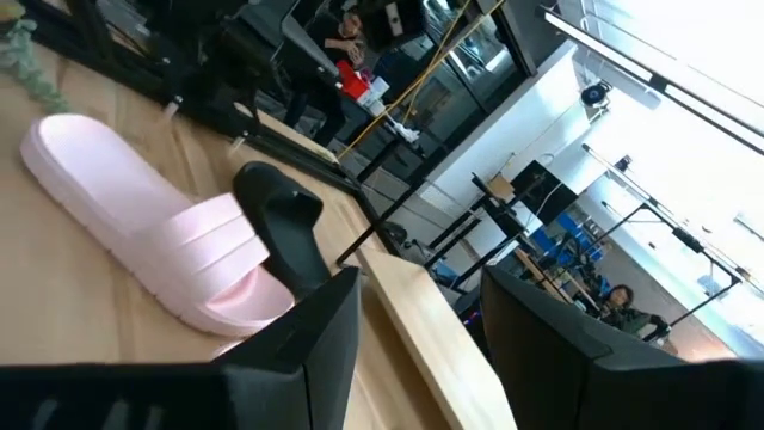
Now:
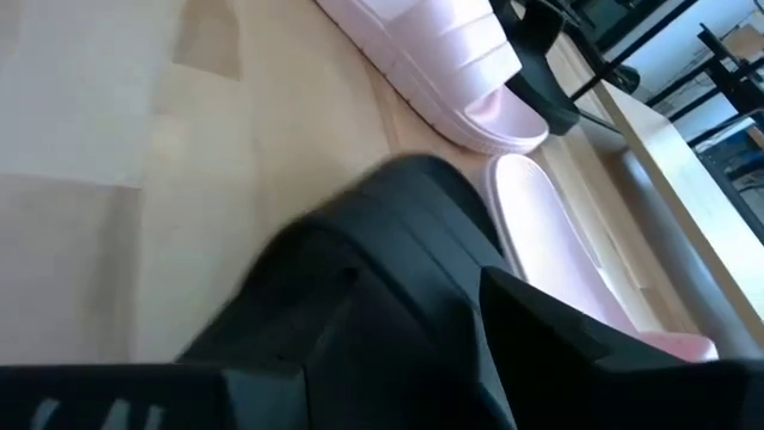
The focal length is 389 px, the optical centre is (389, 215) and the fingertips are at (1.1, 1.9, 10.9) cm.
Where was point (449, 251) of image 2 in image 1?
out of view
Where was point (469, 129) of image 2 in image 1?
[211, 319]
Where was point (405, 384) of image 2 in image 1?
out of view
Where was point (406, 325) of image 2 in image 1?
out of view
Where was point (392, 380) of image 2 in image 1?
out of view
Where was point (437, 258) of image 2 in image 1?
out of view
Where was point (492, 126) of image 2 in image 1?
[234, 312]
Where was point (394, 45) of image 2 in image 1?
[139, 253]
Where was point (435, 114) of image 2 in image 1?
[178, 307]
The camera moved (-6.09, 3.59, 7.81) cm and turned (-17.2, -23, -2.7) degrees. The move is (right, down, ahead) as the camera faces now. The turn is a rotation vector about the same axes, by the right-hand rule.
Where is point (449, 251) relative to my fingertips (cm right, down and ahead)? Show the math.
Match in image 1: out of view, so can't triangulate
Depth by eye ≈ 11.8 cm
Right of the camera = (x − centre x) × depth ÷ focal length = (449 − 389) × 11.8 ÷ 389 = 1.8 cm
Down from the camera = (y − centre y) × depth ÷ focal length = (251 − 215) × 11.8 ÷ 389 = 1.1 cm
Offset = (right, down, depth) − fingertips = (1.8, 1.1, 11.8) − (1.1, 1.9, 10.9) = (0.7, -0.8, 0.9) cm
Between the fingers? maybe
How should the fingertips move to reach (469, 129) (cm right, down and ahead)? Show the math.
Match in image 1: (211, 319)
Lens distortion: small
Corrected for the turn = (211, 319) rotated by (17.2, 23, 2.7) degrees = (380, 191)
Shift in x = 380 − 469 = -89 px
Pixels from centre = 380 − 389 = -9 px
Depth = (focal length × move right − pixels from centre × move ahead) ÷ shift = (389 × (-6.09) − (-9) × 7.81) ÷ (-89) = (-2369.01 − (-70.29)) ÷ (-89) = -2298.72 ÷ (-89) = 25.8 cm
Right of the camera = (x − centre x) × depth ÷ focal length = (469 − 389) × 25.8 ÷ 389 = 5.3 cm
Down from the camera = (y − centre y) × depth ÷ focal length = (129 − 215) × 25.8 ÷ 389 = -5.7 cm
Offset = (right, down, depth) − fingertips = (5.3, -5.7, 25.8) − (1.1, 1.9, 10.9) = (4.2, -7.6, 14.9) cm
Between the fingers? no
